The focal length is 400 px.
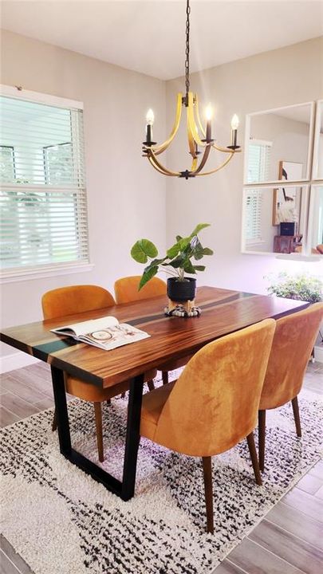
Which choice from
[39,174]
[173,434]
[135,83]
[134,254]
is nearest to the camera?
[173,434]

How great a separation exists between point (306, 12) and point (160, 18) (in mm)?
1012

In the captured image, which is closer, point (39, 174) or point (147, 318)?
point (147, 318)

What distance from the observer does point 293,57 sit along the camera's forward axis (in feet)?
10.8

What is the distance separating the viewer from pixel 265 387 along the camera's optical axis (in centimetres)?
192

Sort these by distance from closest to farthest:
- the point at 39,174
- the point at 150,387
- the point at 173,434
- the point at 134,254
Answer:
the point at 173,434
the point at 134,254
the point at 150,387
the point at 39,174

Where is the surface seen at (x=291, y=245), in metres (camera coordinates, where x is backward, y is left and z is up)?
(-3.46, -1.14, 0.37)

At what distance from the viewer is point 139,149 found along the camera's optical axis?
406 centimetres

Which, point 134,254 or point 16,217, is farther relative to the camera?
point 16,217

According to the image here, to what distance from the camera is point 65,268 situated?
358 cm

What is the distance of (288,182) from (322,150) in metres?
0.36

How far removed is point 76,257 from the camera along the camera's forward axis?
372cm

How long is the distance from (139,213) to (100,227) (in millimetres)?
560

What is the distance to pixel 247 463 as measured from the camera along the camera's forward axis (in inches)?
81.6

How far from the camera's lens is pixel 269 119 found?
3.50 m

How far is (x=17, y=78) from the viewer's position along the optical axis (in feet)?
10.1

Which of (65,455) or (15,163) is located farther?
(15,163)

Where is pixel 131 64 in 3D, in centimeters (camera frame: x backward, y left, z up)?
(-373, 29, 209)

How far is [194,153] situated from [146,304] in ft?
3.09

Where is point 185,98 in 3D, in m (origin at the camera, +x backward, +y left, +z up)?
(-2.07, -0.13, 0.99)

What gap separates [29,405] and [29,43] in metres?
2.77

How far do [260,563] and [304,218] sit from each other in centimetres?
260

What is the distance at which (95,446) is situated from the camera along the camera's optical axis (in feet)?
7.29
